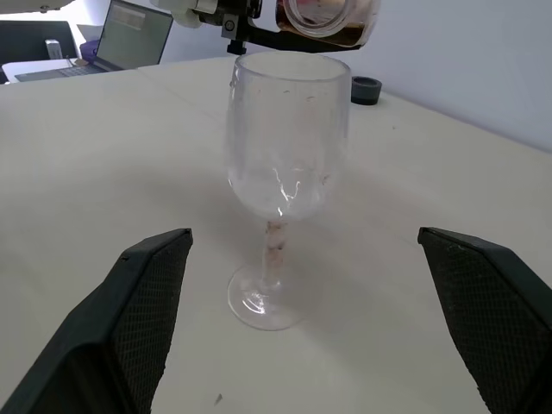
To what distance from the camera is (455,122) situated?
0.624 meters

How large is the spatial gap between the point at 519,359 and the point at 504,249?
24mm

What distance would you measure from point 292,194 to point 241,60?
71 mm

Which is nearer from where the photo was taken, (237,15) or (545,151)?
(237,15)

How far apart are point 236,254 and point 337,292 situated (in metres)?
0.093

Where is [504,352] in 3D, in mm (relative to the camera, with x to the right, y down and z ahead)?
(46, 29, 67)

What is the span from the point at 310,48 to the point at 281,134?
0.097 m

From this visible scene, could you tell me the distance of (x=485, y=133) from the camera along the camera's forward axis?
0.602 m

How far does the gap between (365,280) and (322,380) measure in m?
0.100

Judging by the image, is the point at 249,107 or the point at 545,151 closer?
the point at 249,107

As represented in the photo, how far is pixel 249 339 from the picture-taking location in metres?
0.240

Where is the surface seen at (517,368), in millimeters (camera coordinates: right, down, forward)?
(47, 31, 64)

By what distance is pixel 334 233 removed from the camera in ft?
1.110

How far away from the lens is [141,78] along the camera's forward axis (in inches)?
25.43

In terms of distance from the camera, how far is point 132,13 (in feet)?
3.258

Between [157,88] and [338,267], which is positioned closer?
[338,267]

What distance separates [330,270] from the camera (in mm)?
299

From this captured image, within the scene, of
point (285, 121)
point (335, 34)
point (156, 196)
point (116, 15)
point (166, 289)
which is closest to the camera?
point (166, 289)

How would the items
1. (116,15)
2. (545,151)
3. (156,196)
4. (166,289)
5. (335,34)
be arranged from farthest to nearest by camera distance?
(116,15) > (545,151) > (156,196) > (335,34) > (166,289)

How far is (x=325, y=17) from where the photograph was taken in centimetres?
19.7

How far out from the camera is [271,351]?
235mm

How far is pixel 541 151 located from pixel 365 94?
1.008ft

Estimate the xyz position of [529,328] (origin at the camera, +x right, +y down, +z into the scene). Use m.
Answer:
(0.047, 0.022, 0.061)
